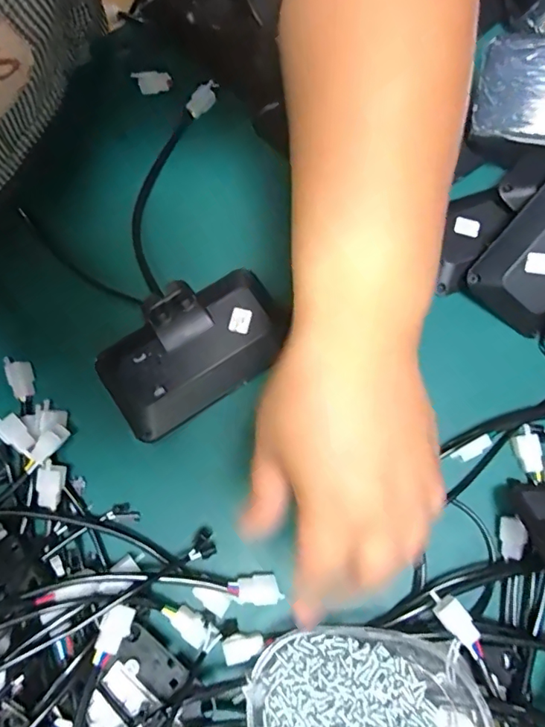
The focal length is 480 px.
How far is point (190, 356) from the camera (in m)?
0.378
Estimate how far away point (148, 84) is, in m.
0.488
